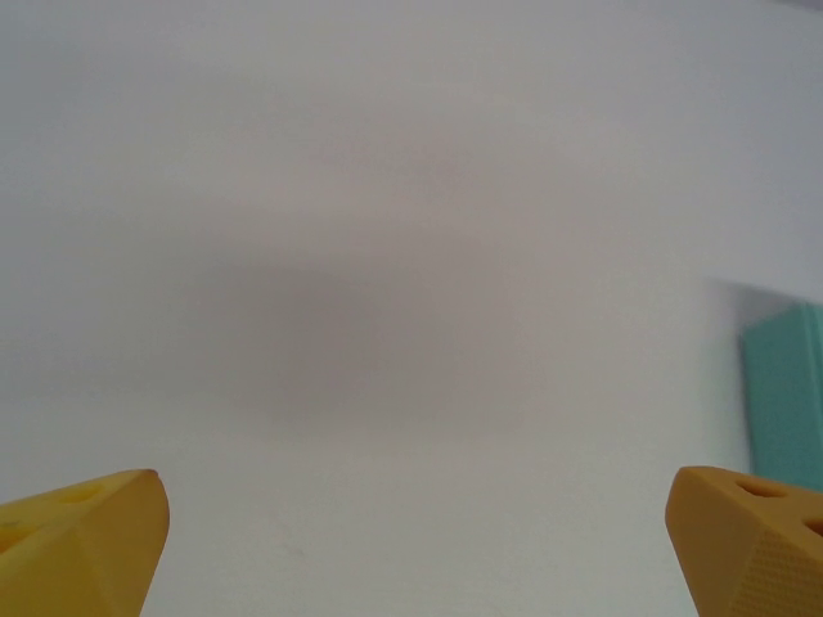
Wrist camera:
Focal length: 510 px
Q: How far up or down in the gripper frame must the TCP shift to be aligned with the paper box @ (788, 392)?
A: 7.6 cm down
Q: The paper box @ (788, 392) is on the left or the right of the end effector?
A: right
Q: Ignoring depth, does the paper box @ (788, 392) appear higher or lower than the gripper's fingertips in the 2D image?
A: higher
